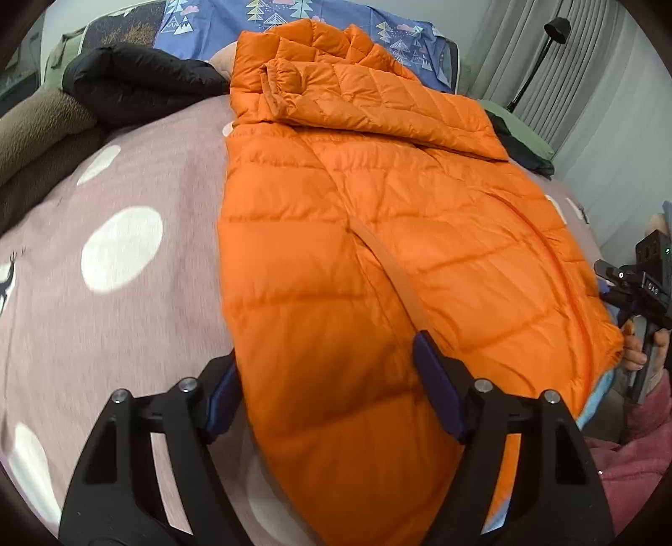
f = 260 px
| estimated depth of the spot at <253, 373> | 9.1 cm |
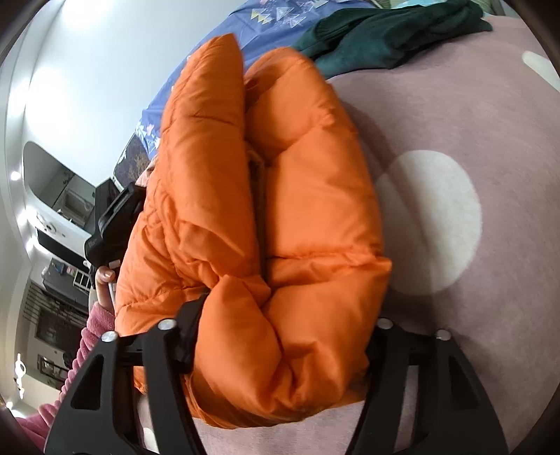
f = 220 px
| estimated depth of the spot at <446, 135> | 8.4 cm |
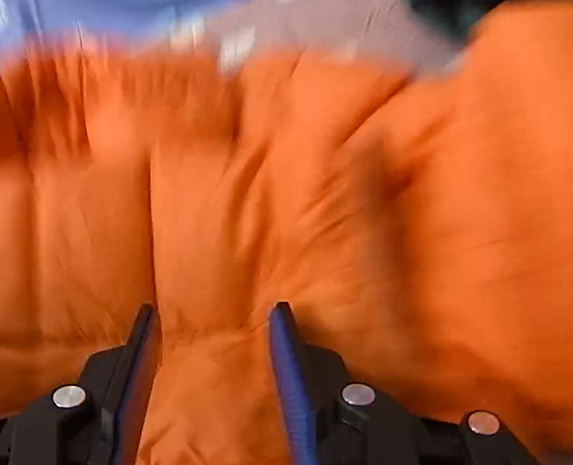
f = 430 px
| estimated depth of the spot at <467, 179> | 11.4 cm |
